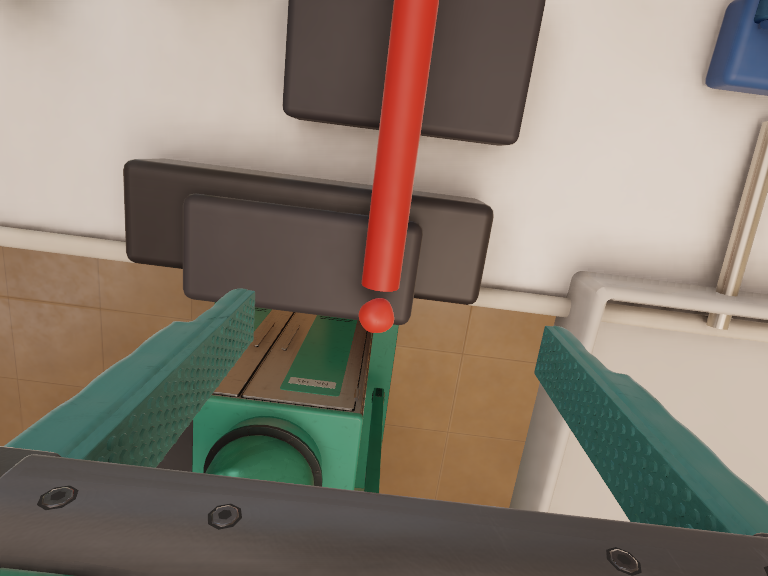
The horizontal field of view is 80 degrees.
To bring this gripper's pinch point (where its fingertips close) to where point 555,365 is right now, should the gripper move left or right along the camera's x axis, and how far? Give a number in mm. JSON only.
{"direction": "right", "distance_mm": 64}

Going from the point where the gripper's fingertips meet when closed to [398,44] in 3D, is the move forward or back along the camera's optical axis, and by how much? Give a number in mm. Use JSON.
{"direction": "forward", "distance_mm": 98}

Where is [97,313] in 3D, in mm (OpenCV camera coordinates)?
(-942, 84, 1509)

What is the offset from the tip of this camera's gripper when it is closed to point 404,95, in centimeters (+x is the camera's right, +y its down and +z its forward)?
(0.8, -15.1, 10.4)

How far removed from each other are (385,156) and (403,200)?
0.033 m

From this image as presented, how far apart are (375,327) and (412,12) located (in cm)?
21.6

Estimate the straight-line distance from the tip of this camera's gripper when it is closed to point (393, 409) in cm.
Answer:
143.0

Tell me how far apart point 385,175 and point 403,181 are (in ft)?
0.045

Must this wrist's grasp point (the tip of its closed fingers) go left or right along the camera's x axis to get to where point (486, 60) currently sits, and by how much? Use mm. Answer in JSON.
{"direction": "right", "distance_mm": 75}

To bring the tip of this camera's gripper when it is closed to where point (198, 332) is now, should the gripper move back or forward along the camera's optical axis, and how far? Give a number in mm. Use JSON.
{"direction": "back", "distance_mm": 56}

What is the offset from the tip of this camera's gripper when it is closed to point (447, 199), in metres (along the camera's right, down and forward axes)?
(0.048, -0.096, 0.185)

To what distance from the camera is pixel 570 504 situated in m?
0.552

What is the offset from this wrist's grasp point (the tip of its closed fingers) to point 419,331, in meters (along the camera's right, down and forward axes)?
(0.110, 0.122, 1.290)

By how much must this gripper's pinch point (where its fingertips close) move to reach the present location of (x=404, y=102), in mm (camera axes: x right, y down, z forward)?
(8, -147, 105)

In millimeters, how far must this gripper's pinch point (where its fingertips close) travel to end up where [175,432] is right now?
102

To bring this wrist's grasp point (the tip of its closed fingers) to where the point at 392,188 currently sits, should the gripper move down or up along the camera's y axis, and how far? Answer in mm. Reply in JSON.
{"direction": "up", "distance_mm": 91}

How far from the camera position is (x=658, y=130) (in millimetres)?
421

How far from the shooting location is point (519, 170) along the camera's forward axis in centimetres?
43.4

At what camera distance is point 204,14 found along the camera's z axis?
1.323 feet

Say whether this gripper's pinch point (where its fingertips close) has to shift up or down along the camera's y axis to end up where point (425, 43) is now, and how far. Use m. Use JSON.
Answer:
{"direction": "up", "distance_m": 0.183}
